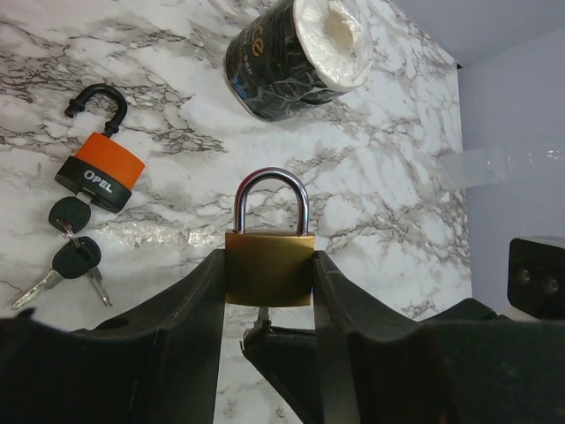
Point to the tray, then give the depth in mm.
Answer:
I can't spot any tray.
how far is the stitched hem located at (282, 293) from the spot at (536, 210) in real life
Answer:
I don't see any stitched hem in this image.
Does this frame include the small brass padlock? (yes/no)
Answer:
Yes.
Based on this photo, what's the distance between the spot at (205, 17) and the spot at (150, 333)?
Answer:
About 343 millimetres.
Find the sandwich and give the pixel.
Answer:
I don't see a sandwich.
